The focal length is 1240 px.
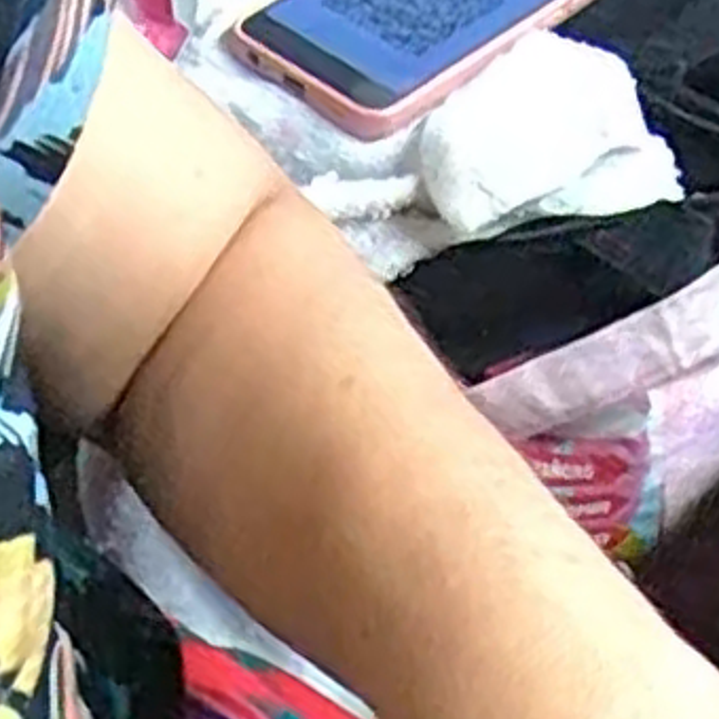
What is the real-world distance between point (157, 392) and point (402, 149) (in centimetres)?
14.7

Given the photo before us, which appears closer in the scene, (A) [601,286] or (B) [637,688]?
(B) [637,688]

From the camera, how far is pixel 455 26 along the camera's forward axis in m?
0.442

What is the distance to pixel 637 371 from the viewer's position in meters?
0.386

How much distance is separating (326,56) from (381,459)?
22.6cm

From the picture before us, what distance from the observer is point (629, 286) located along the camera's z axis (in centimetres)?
38.0

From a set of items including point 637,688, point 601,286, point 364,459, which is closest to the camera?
point 637,688

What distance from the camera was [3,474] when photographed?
25.1 cm

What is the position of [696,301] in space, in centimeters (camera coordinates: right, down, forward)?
(10.3, -1.8, 37.9)

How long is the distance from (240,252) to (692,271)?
149mm

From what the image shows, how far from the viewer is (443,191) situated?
0.388m

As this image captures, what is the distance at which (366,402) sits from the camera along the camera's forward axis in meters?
0.263

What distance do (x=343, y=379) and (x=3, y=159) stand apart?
84 millimetres

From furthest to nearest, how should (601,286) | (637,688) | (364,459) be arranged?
(601,286) → (364,459) → (637,688)

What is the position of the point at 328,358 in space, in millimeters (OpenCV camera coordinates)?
(-7, 0, 275)

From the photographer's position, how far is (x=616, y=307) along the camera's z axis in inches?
14.96

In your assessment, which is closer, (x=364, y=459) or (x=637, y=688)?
(x=637, y=688)

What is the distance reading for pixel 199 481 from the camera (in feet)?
0.975

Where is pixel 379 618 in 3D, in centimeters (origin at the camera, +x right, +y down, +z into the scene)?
(0.4, 4.6, 22.3)

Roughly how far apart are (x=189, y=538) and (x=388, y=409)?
0.255 feet

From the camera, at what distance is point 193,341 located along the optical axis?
0.991ft

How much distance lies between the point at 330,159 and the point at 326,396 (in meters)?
0.166
